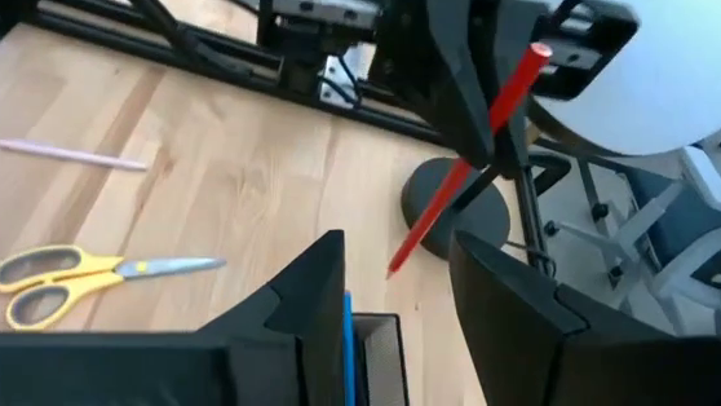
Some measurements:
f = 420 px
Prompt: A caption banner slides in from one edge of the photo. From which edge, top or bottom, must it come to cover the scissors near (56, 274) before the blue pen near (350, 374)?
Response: top

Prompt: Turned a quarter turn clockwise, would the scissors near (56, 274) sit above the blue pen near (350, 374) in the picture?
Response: yes

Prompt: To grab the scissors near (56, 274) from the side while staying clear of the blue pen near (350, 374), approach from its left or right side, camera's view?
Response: left

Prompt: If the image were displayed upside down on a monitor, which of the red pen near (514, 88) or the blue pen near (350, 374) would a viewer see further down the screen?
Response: the red pen

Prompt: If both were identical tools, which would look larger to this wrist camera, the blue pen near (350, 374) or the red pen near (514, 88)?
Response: the red pen

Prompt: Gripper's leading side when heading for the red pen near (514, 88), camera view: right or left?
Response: right

